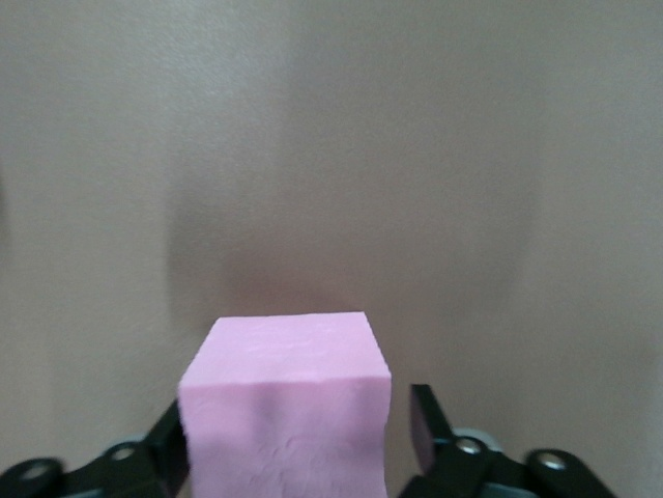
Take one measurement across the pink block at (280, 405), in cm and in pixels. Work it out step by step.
True span ≈ 5.9 cm
Opposite edges: (179, 405), (388, 405)
Span in the image = 388 - 179 = 209 px
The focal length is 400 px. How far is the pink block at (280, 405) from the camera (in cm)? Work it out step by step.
Distance from the camera = focal length * true span / span in the image = 400 * 5.9 / 209 = 11.3 cm
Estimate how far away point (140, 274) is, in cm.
16.5
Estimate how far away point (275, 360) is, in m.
0.127
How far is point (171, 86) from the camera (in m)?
0.155
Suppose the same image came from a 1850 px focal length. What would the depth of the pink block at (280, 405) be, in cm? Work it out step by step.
Distance from the camera = focal length * true span / span in the image = 1850 * 5.9 / 209 = 52.2 cm
